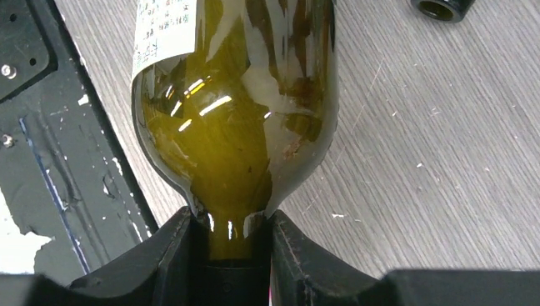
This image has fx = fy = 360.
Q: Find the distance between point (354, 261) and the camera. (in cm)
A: 22.9cm
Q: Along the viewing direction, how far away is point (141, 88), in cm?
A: 11.1cm
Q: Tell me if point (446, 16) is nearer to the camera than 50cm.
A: Yes
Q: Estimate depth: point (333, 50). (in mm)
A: 126mm
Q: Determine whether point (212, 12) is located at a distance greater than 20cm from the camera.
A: No
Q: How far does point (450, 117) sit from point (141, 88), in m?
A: 0.187m
